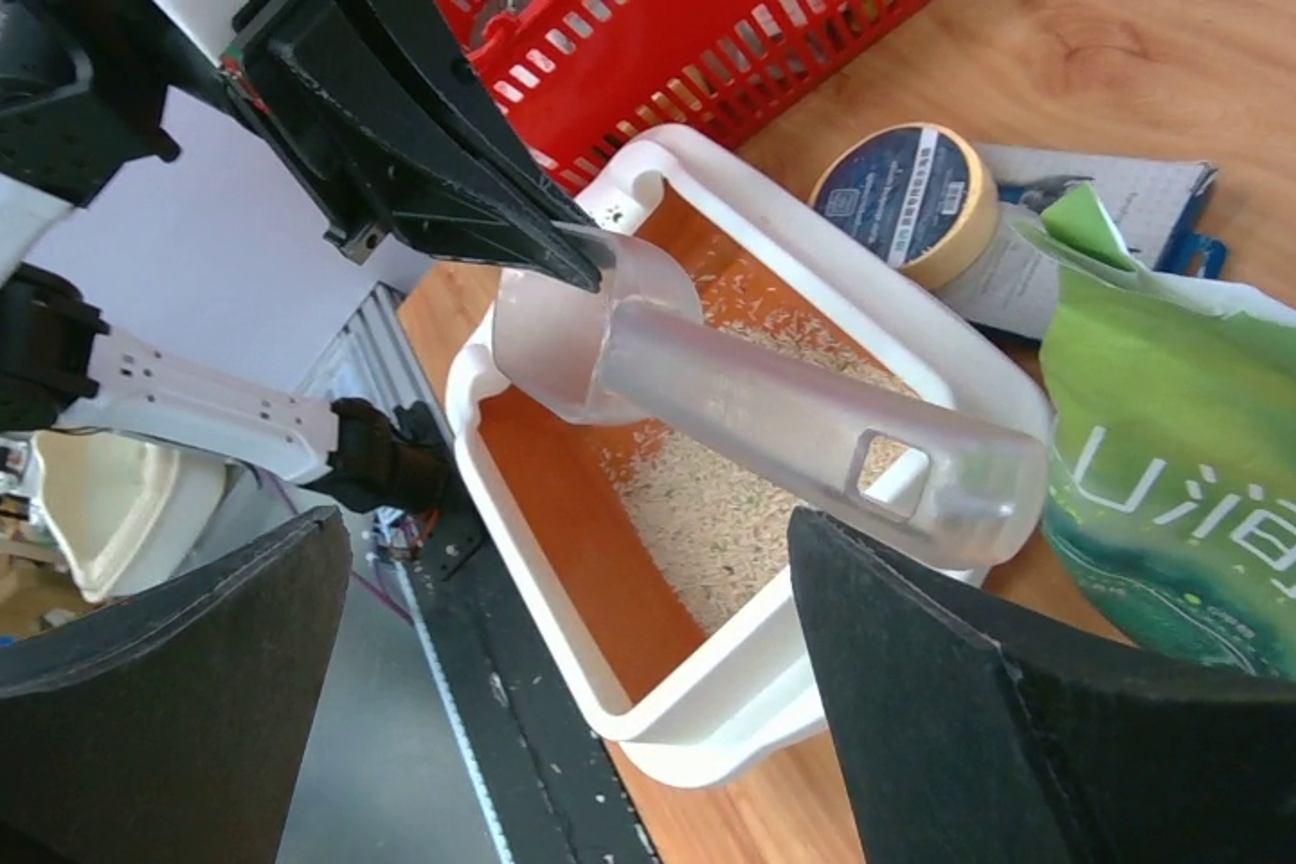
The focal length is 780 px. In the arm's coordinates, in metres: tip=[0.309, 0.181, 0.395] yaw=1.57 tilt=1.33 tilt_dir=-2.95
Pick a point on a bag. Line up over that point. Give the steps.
Bag: at (1197, 377)
Where the gripper would land: (989, 664)
Error right in the image ≈ 0.112 m
Error up in the image ≈ 0.054 m
Image right, in the arm's axes = (cos(yaw), sin(yaw)) = (cos(1.57), sin(1.57)) = (0.001, 1.000)
Image up, in the arm's axes = (-sin(yaw), cos(yaw)) = (-1.000, 0.001)
Move = error right * image right + error up * image up = 0.112 * (0.001, 1.000) + 0.054 * (-1.000, 0.001) = (-0.054, 0.112) m
Goal = tip + move = (0.309, 0.181) + (-0.054, 0.112) = (0.255, 0.293) m
Distance to move = sqrt((-0.054)^2 + 0.112^2) = 0.124 m
Lined up before moving (within 0.02 m)? 0.124 >= 0.02, so no
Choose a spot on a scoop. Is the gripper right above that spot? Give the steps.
Scoop: at (614, 355)
Where the gripper would land: (989, 664)
Error right in the image ≈ -0.015 m
Error up in the image ≈ 0.059 m
Image right, in the arm's axes = (cos(yaw), sin(yaw)) = (cos(1.57), sin(1.57)) = (0.001, 1.000)
Image up, in the arm's axes = (-sin(yaw), cos(yaw)) = (-1.000, 0.001)
Move = error right * image right + error up * image up = -0.015 * (0.001, 1.000) + 0.059 * (-1.000, 0.001) = (-0.059, -0.015) m
Goal = tip + move = (0.309, 0.181) + (-0.059, -0.015) = (0.250, 0.166) m
Distance to move = sqrt((-0.059)^2 + (-0.015)^2) = 0.061 m
Lined up (within 0.02 m)? 0.061 >= 0.02, so no
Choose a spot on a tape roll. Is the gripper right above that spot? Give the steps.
Tape roll: at (906, 193)
Where the gripper would land: (989, 664)
Error right in the image ≈ 0.019 m (measured in the arm's xy plane; from this camera angle, the point appears left of the landing spot)
Error up in the image ≈ 0.263 m
Image right, in the arm's axes = (cos(yaw), sin(yaw)) = (cos(1.57), sin(1.57)) = (0.001, 1.000)
Image up, in the arm's axes = (-sin(yaw), cos(yaw)) = (-1.000, 0.001)
Move = error right * image right + error up * image up = 0.019 * (0.001, 1.000) + 0.263 * (-1.000, 0.001) = (-0.263, 0.019) m
Goal = tip + move = (0.309, 0.181) + (-0.263, 0.019) = (0.046, 0.200) m
Distance to move = sqrt((-0.263)^2 + 0.019^2) = 0.264 m
Lined up (within 0.02 m)? 0.264 >= 0.02, so no
